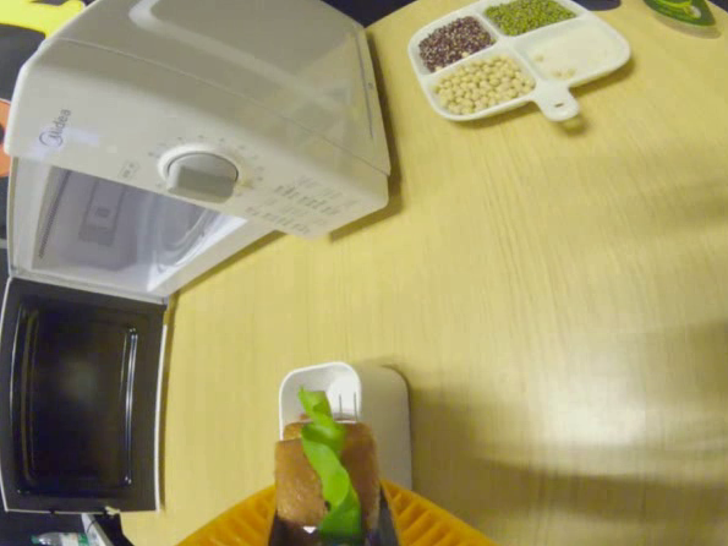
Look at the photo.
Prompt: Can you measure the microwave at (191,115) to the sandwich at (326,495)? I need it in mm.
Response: roughly 182mm

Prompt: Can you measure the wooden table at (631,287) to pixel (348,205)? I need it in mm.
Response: roughly 178mm

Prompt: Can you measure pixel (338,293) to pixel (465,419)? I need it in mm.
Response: roughly 141mm

